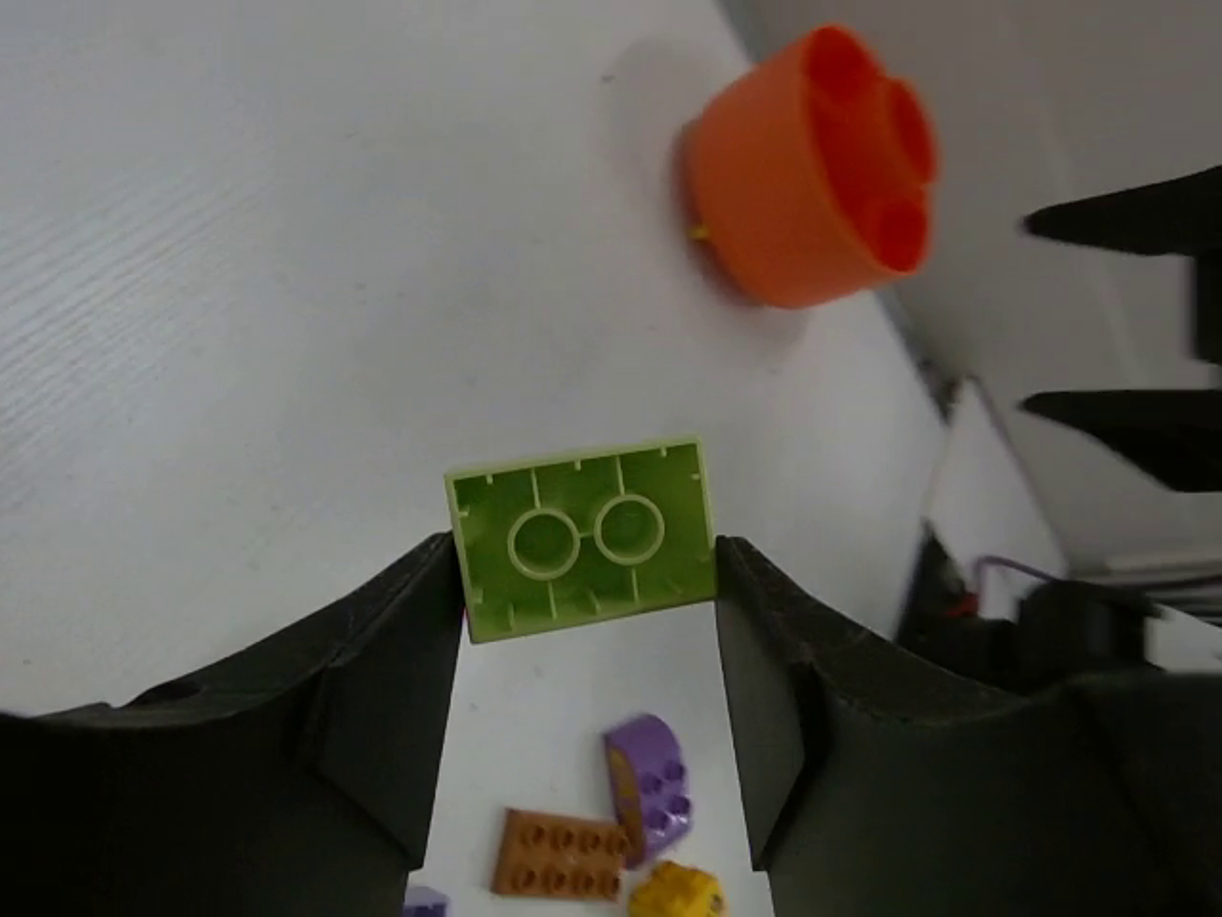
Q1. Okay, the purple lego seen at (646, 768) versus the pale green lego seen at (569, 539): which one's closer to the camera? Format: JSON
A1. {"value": "pale green lego"}

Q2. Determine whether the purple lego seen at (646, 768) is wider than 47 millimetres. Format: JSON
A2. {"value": false}

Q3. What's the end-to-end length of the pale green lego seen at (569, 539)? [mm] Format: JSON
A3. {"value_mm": 47}

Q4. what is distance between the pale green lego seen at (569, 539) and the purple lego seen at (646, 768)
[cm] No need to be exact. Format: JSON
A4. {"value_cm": 23}

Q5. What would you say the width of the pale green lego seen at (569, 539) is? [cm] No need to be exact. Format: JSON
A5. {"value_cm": 3}

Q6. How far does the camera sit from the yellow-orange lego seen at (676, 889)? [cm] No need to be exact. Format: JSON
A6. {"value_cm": 33}

